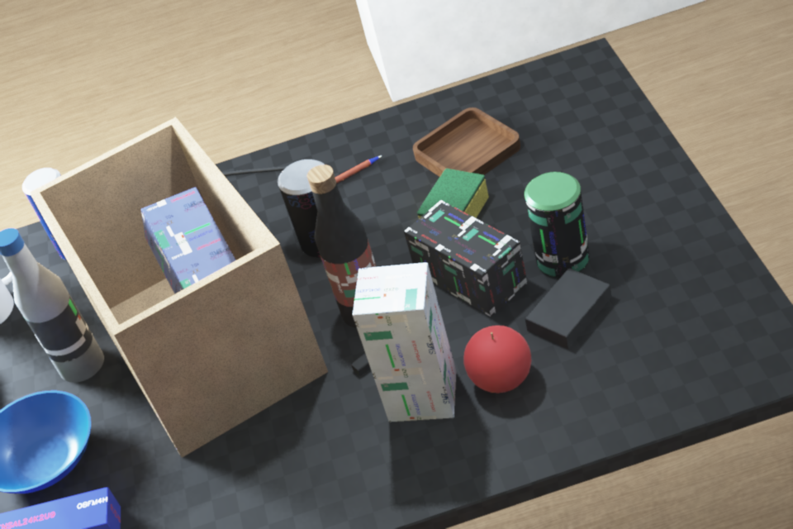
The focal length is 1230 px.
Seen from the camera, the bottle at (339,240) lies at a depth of 1.42 m.
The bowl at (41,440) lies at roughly 1.50 m from the camera.
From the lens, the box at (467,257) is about 1.47 m away.
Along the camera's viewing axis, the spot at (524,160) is 1.68 m out.
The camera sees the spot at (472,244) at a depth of 1.48 m.
